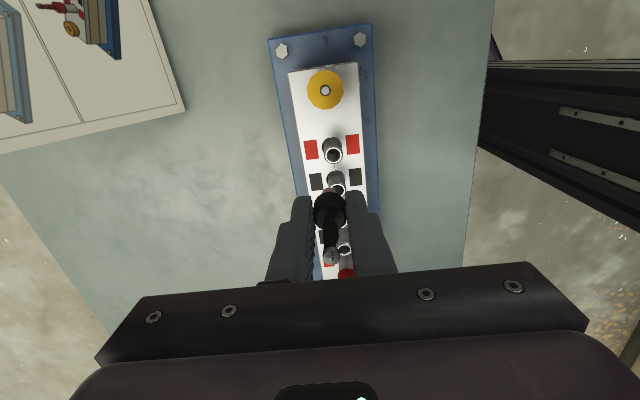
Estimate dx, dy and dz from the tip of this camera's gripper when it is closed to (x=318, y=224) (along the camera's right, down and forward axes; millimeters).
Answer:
(-7, 9, -8)

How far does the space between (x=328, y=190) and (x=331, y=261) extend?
6.3 centimetres

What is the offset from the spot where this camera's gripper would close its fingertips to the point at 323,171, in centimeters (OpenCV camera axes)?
(-0.2, -3.2, 9.3)

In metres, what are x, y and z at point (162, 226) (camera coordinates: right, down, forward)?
(-0.218, 0.037, 0.375)

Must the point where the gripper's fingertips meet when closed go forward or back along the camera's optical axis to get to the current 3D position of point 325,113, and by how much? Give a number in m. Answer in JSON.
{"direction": "forward", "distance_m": 0.070}

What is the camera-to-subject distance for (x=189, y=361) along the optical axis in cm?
5.9

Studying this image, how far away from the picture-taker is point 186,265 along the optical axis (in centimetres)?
40.5

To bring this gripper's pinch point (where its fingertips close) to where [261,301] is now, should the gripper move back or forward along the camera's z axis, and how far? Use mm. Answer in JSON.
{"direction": "back", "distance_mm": 91}

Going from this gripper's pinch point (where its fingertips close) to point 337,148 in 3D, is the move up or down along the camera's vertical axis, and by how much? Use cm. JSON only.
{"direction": "up", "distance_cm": 4.6}

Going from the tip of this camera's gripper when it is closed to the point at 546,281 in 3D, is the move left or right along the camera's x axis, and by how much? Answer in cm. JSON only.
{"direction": "right", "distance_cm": 4.9}

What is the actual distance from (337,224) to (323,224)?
0.013 metres

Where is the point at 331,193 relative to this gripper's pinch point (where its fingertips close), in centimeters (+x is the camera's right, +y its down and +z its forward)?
(0.1, -0.8, -0.3)

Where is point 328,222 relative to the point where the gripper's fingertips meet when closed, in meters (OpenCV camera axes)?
(-0.001, 0.007, -0.021)

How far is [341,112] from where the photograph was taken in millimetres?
233

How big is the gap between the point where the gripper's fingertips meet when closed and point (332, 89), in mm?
101

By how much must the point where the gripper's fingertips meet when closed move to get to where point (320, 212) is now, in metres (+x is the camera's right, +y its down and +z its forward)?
(-0.006, 0.002, -0.012)

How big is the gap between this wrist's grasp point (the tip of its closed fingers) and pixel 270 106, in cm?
18.6

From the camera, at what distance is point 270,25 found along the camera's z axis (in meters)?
0.268

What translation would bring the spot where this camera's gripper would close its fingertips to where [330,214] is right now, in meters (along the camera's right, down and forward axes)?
(0.000, 0.003, -0.014)
